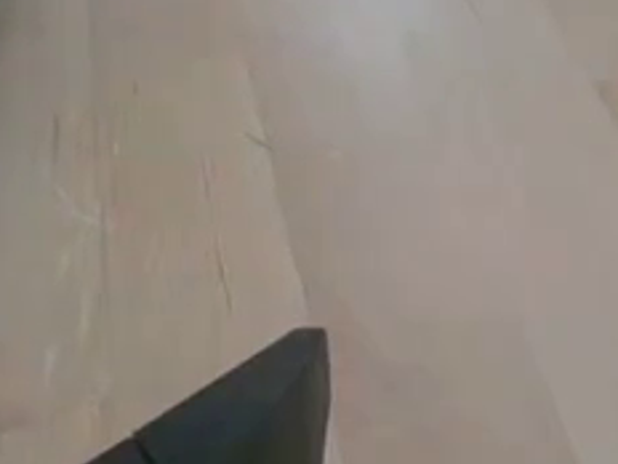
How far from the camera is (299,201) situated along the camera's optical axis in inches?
8.94

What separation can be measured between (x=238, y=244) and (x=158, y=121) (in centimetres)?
5.4

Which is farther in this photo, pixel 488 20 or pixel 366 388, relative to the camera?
pixel 488 20

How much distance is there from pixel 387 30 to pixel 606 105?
0.072 meters

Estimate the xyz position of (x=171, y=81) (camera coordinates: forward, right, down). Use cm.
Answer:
(26.6, -3.9, -4.4)

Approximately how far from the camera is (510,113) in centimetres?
23.1

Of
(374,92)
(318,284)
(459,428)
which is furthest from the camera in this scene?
(374,92)

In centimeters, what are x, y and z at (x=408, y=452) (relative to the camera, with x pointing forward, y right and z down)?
(17.8, 2.1, 4.6)

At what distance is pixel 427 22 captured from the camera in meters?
0.261

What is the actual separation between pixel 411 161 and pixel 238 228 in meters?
0.048

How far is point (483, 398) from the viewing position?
18.2cm

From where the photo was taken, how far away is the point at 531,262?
200 millimetres

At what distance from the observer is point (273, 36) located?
27.1cm

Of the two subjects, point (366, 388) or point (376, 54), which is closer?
point (366, 388)

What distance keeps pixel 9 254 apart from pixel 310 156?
81 mm

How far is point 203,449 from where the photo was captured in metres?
0.076

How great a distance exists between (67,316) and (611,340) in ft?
0.421

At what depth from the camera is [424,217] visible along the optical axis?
215mm

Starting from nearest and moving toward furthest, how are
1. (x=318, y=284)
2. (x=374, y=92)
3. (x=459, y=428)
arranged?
(x=459, y=428), (x=318, y=284), (x=374, y=92)

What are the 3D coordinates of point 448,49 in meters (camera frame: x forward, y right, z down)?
(0.252, 0.041, -0.053)

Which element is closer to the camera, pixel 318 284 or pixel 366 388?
pixel 366 388

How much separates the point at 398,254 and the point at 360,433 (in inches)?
1.83

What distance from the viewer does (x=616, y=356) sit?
181mm
